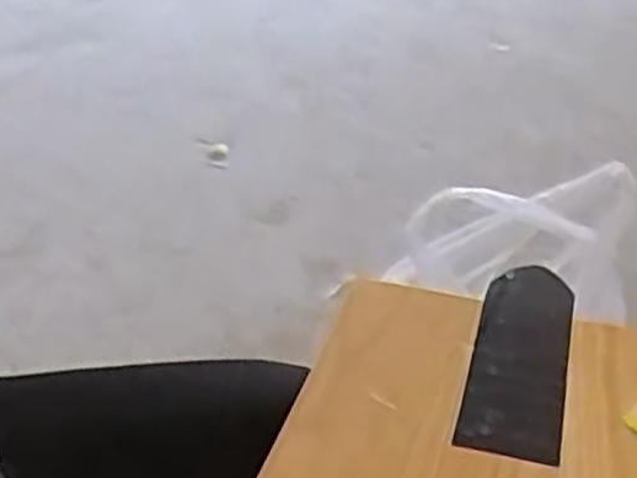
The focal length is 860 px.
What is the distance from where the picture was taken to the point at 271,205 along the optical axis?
4.918 ft

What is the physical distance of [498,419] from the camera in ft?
1.680

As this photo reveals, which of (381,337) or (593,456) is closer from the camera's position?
(593,456)

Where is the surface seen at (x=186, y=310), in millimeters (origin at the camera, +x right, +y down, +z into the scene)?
(-218, 118, 1429)

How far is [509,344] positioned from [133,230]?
109.6 centimetres

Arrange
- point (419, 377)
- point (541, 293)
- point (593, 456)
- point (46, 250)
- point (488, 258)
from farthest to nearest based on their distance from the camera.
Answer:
1. point (46, 250)
2. point (488, 258)
3. point (541, 293)
4. point (419, 377)
5. point (593, 456)

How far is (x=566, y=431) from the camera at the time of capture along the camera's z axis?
0.502 m

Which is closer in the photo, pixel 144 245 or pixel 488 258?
pixel 488 258

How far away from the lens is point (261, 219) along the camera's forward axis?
1.490m

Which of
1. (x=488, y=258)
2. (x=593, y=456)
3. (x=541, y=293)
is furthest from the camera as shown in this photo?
(x=488, y=258)

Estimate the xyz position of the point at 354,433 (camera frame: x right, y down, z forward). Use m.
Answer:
(0.022, 0.116, 0.515)

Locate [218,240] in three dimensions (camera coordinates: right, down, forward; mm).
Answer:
(-172, 2, 1490)

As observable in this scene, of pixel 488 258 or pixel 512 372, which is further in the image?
pixel 488 258

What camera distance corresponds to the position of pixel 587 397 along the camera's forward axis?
0.522 m

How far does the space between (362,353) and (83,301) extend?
953 mm

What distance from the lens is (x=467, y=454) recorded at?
49.1 cm

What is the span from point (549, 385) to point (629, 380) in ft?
0.171

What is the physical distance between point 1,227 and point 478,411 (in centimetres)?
117.2

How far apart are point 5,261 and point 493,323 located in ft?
3.469

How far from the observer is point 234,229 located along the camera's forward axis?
1.493 m

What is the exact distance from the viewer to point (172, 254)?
58.86 inches

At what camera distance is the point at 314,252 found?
4.826 feet

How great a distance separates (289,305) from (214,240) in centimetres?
19.3
